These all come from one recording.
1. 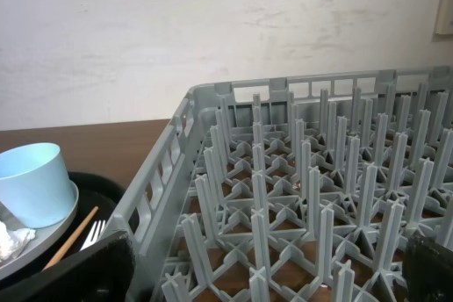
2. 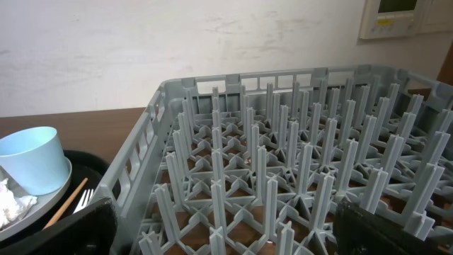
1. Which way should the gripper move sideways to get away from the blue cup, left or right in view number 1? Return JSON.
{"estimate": "right"}
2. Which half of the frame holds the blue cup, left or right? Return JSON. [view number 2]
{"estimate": "left"}
